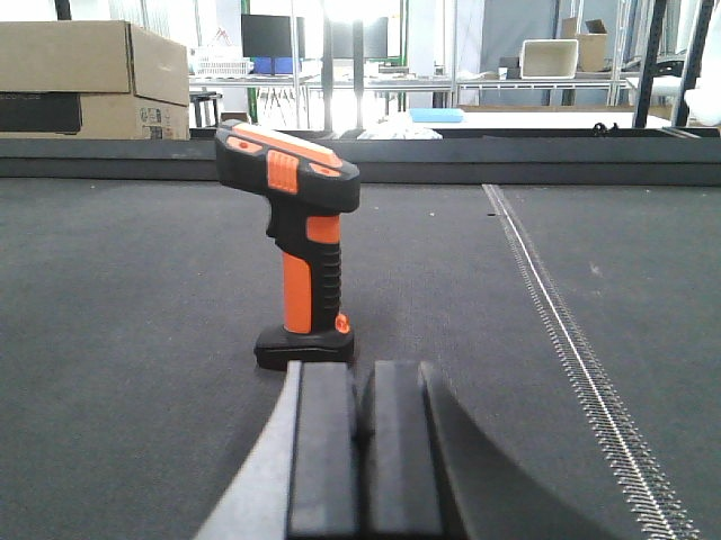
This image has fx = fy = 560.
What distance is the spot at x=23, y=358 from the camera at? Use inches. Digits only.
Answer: 18.3
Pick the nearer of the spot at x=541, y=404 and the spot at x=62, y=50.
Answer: spot at x=541, y=404
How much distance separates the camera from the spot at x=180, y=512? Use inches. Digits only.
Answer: 12.1
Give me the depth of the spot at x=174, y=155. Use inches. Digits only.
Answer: 42.6
